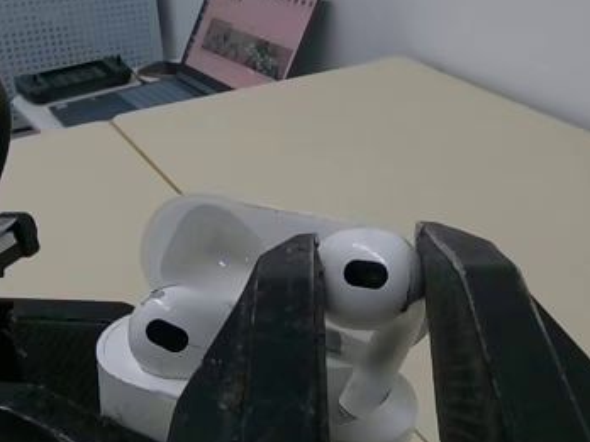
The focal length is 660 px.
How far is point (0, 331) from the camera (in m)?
0.14
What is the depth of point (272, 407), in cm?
6.2
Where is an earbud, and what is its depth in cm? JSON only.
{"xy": [173, 327], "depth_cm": 10.6}
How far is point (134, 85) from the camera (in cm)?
125.3
